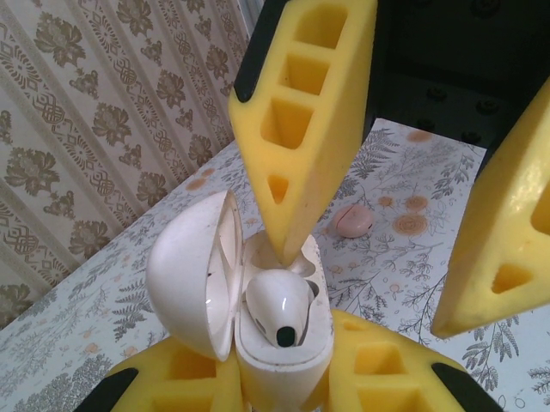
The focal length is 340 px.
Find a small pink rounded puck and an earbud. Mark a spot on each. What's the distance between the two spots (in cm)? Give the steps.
Small pink rounded puck: at (352, 222), depth ≈ 40.5 cm
Earbud: at (279, 295), depth ≈ 6.6 cm
Gap across the image ≈ 9.0 cm
Depth gap = 40.5 - 6.6 = 33.9 cm
Total distance = √(gap across the image² + depth gap²) = √(9.0² + 33.9²) = 35.1 cm
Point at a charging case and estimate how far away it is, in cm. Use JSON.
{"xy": [201, 266], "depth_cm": 6.3}
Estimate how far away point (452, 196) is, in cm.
41.8
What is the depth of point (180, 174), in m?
0.69
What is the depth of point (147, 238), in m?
0.55
